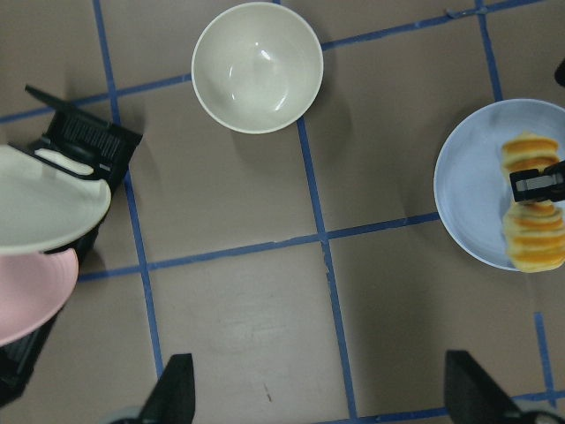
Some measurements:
Q1. Pick the nearer of the spot at pixel (459, 393) and the spot at pixel (323, 143).
A1. the spot at pixel (459, 393)

Q2. Using depth, how far is the spot at pixel (259, 145) from the spot at pixel (334, 90)?
A2. approximately 0.118 m

Q3. How much farther than the spot at pixel (533, 158) is the spot at pixel (404, 390) from the camera?
A3. approximately 0.067 m

Q4. Looking at this photo, what's the depth of the spot at pixel (334, 90)?
A4. approximately 0.519 m

Q5. What distance separates the spot at pixel (259, 145) from the camera?
A5. approximately 0.527 m

Q6. Checking: how far is the spot at pixel (434, 409) from my camera right now?
A6. approximately 0.508 m

